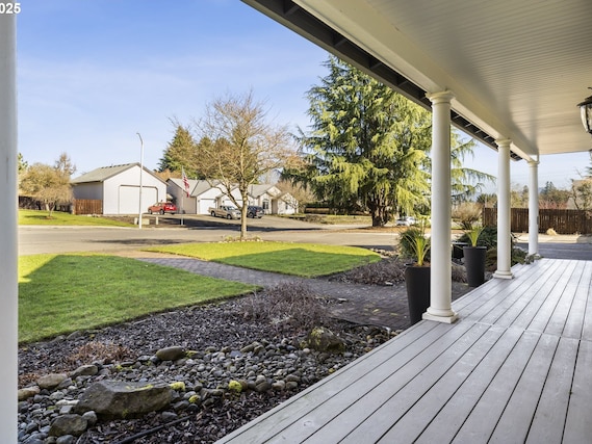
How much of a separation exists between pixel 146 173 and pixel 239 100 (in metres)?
20.9

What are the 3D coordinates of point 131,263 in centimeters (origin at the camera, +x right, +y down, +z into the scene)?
(-362, 92, 841)

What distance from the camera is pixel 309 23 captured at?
2.64 m

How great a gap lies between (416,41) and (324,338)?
275 cm

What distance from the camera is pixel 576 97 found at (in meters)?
4.48

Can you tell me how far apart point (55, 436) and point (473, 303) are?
4.30 meters

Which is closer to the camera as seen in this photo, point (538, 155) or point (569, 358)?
point (569, 358)

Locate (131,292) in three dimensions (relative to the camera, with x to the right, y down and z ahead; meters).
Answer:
(-2.51, 1.08, 5.85)

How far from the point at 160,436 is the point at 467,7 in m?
3.37

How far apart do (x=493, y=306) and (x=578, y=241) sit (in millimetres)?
13700

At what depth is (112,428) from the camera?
2296mm

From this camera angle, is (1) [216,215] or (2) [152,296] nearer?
(2) [152,296]

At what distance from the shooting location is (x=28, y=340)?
12.7 feet

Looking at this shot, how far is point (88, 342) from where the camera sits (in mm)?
3826

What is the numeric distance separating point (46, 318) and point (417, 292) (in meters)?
4.30

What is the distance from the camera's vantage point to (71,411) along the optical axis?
2465 millimetres

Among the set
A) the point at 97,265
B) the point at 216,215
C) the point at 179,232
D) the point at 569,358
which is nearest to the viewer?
the point at 569,358

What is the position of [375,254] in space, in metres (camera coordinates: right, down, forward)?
(2.31, 0.94, 10.97)

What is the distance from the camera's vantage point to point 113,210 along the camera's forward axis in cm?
3041

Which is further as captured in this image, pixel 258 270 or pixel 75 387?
pixel 258 270

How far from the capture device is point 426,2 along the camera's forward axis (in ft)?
8.28

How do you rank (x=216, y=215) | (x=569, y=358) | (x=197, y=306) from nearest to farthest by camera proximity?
(x=569, y=358), (x=197, y=306), (x=216, y=215)

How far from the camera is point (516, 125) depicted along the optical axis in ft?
19.4
